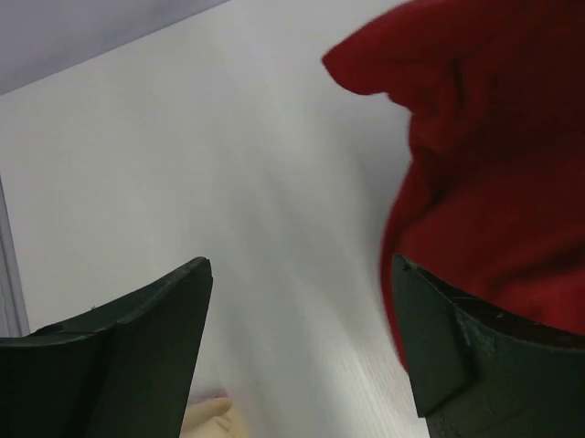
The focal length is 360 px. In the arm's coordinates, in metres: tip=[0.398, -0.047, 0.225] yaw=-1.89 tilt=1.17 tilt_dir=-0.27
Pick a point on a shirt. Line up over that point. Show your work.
Shirt: pixel (494, 172)
Where the gripper would land: (325, 301)
Error right in the picture ≈ 0.148 m
Error up in the picture ≈ 0.103 m
Picture right, in the arm's axes = (cos(yaw), sin(yaw)) = (cos(-1.89), sin(-1.89)) = (-0.314, -0.949)
Picture up, in the arm's axes = (-sin(yaw), cos(yaw)) = (0.949, -0.314)
Move = error right · picture right + error up · picture up = 0.148 · (-0.314, -0.949) + 0.103 · (0.949, -0.314) = (0.051, -0.173) m
Target = tip + move = (0.398, -0.047) + (0.051, -0.173) = (0.449, -0.220) m
Length of the move = √(0.051² + (-0.173)²) = 0.180 m
Lined up before moving (within 0.02 m)? 0.180 ≥ 0.02, so no
